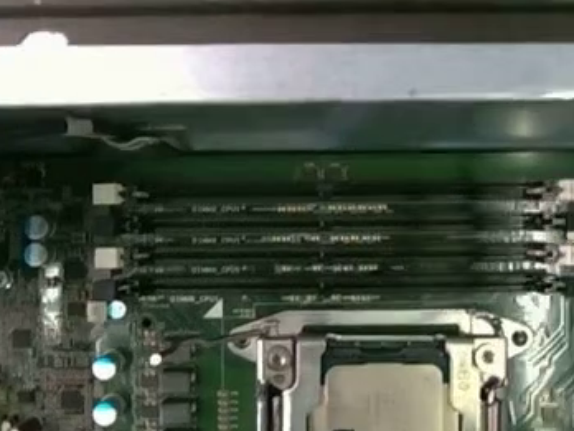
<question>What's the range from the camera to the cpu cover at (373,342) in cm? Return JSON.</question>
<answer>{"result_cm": 21.7}</answer>
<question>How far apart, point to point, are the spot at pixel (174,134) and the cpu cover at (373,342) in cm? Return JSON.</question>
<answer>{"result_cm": 9.4}</answer>
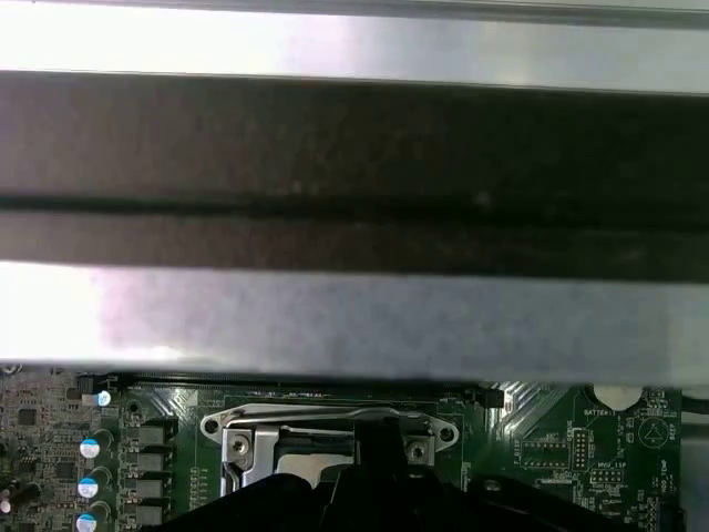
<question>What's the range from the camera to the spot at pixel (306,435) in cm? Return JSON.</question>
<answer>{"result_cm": 17.1}</answer>
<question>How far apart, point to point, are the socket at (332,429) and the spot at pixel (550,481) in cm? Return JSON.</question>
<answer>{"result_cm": 9.1}</answer>
